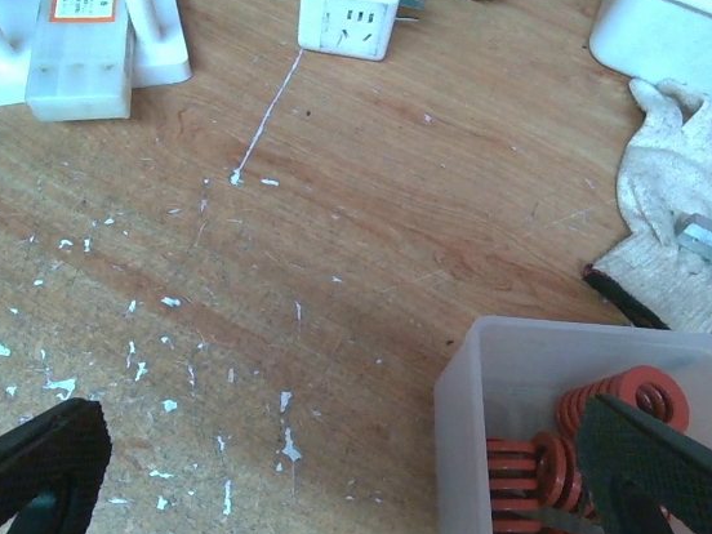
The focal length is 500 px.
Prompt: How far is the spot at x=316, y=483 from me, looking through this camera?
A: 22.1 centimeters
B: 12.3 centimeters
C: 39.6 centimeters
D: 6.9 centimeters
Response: A

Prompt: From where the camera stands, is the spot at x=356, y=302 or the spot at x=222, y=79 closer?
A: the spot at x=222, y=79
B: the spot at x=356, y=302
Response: B

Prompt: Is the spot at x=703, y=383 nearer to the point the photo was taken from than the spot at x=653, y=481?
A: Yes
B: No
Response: B

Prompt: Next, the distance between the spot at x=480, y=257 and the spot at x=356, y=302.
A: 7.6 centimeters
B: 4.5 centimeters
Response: A

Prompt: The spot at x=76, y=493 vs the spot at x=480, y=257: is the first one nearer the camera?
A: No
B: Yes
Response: B

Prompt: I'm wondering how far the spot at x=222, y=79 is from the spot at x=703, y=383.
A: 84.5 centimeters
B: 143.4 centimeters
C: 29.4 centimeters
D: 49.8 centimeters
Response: C

